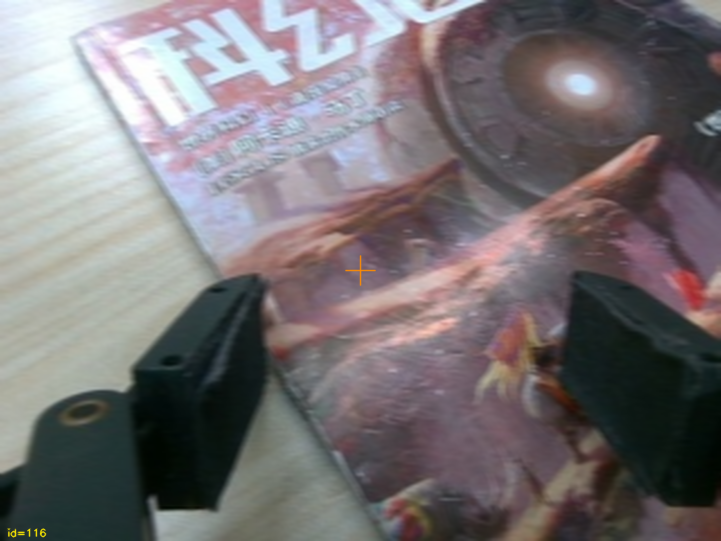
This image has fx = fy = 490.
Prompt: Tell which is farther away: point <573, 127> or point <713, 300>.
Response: My answer is point <573, 127>.

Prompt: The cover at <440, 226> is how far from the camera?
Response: About 4.8 inches.

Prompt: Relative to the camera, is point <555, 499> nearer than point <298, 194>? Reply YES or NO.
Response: YES

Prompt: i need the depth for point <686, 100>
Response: Roughly 5.7 inches.

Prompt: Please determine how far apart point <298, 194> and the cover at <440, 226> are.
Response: Looks like 1.5 inches.

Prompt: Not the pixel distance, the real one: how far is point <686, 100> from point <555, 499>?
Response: The distance is about 5.0 inches.

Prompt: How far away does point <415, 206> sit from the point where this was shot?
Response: 4.9 inches.

